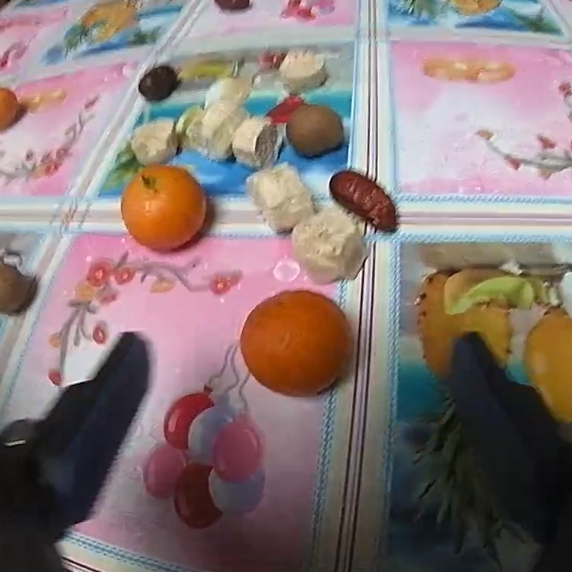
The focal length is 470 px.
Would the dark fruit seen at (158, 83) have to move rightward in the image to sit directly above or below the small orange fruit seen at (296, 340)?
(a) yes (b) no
(a) yes
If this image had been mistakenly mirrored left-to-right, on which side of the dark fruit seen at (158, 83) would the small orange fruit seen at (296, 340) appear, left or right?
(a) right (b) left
(b) left
